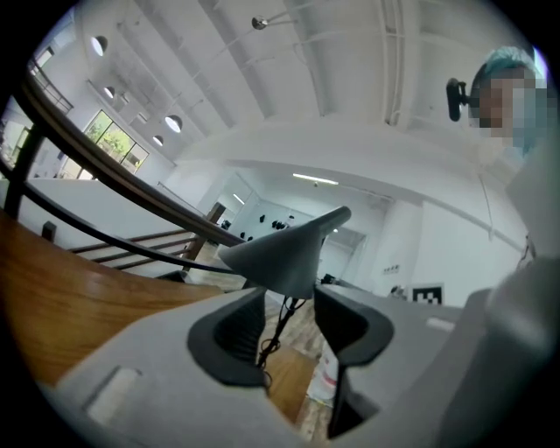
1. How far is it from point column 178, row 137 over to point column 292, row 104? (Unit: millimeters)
I'd say 5680 mm.
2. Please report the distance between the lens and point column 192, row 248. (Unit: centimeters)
Depth: 194.6 cm.
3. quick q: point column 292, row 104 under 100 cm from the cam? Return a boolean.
false
